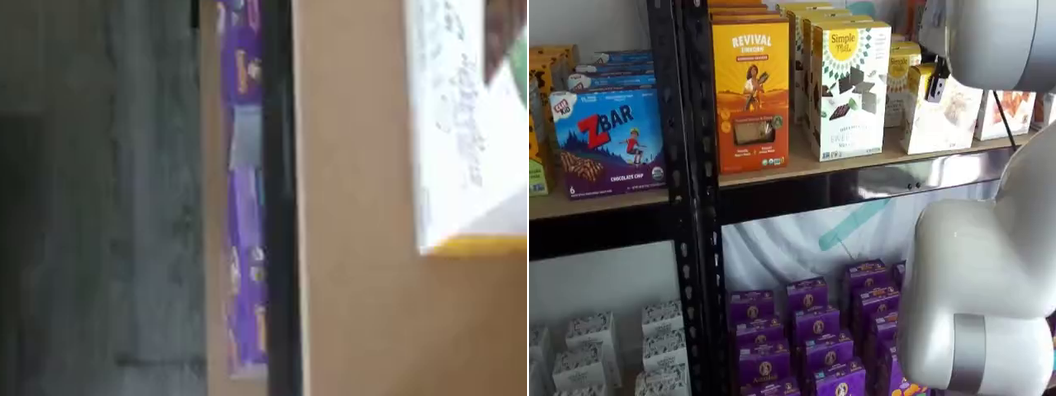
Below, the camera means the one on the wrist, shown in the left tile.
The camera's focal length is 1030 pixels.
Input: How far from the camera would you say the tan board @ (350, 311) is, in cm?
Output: 25.7 cm
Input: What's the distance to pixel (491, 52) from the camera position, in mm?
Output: 197 mm
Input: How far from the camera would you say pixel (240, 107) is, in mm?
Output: 755 mm
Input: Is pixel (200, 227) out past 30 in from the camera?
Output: Yep
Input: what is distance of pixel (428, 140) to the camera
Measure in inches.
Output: 9.7 in
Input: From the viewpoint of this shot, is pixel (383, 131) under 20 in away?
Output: Yep
